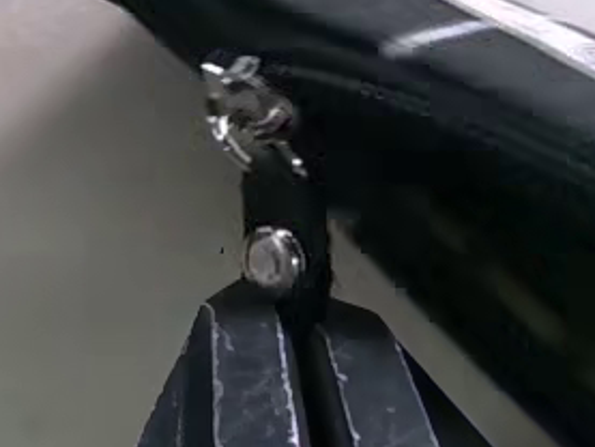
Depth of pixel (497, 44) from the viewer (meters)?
0.090 meters
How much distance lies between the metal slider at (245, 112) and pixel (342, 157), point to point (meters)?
0.012 meters
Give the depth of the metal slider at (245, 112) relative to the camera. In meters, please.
0.093 meters
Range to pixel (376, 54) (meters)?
0.087 meters
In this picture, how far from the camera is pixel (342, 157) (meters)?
0.092 meters
